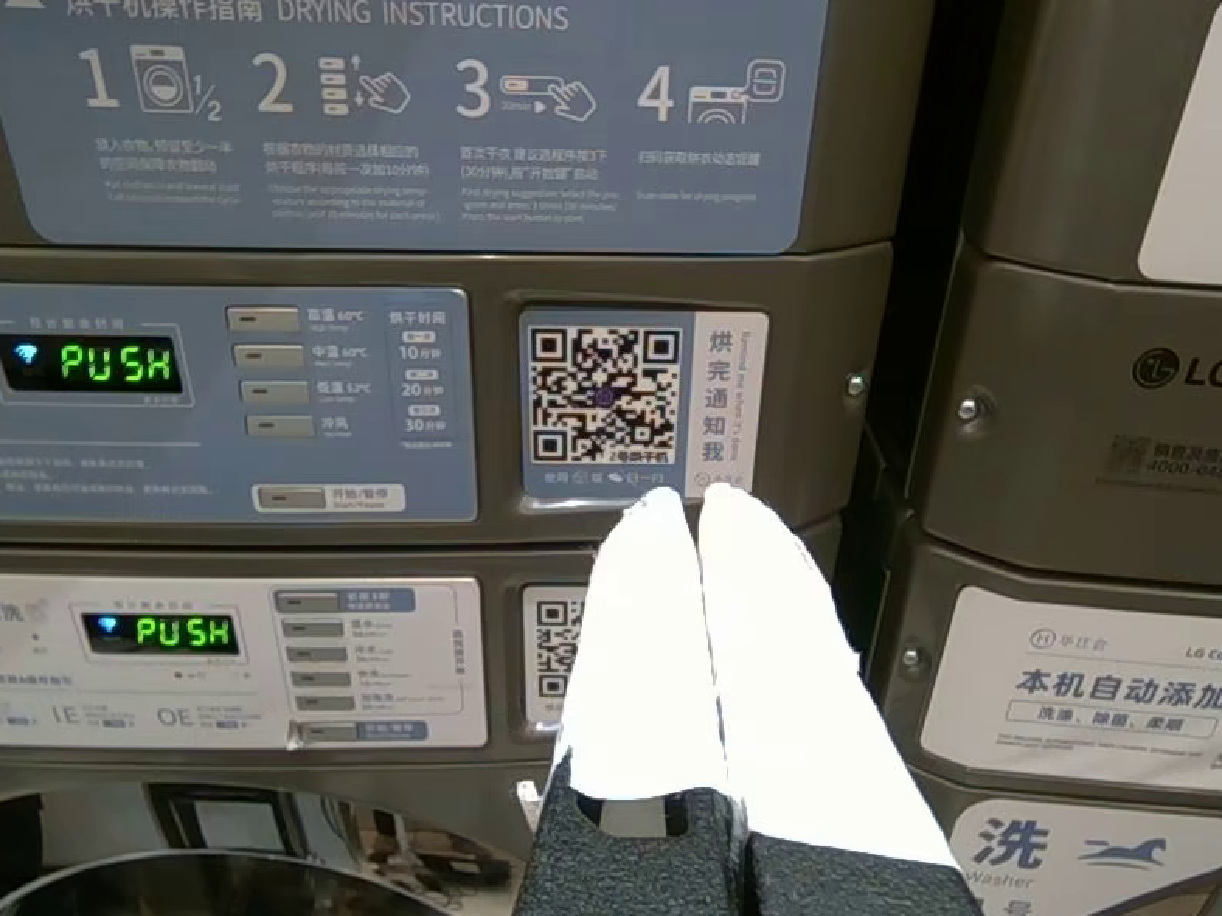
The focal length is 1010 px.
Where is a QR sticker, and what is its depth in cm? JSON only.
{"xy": [603, 367], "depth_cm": 40.8}
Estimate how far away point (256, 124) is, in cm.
34.9
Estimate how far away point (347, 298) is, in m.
0.383
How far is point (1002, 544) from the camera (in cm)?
44.7
